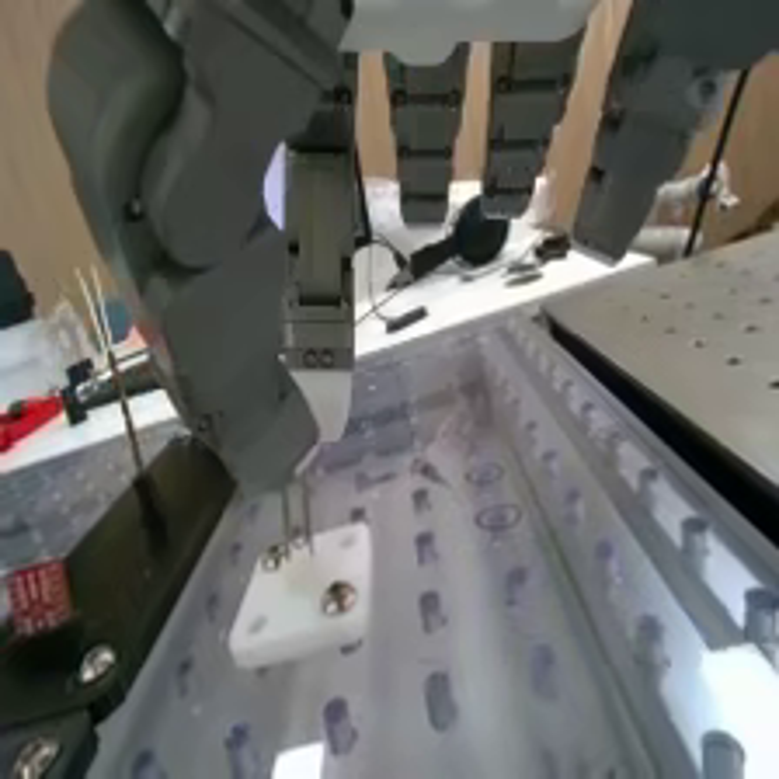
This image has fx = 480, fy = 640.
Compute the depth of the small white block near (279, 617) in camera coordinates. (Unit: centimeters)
About 14 centimeters
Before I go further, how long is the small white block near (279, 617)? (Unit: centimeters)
About 4 centimeters
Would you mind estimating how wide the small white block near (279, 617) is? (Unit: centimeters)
About 3 centimeters
